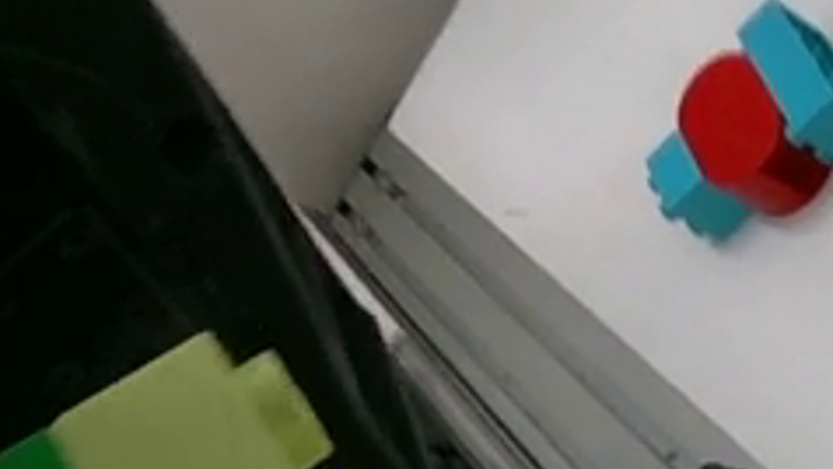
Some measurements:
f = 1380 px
Ignoring the half of the frame that the cyan lego at [824, 103] is missing from, which half remains to look at, right or left?
Answer:
right
From which side should air be blown at the cyan lego at [824, 103] to move it toward the photo's middle, left or right?
Answer:
right
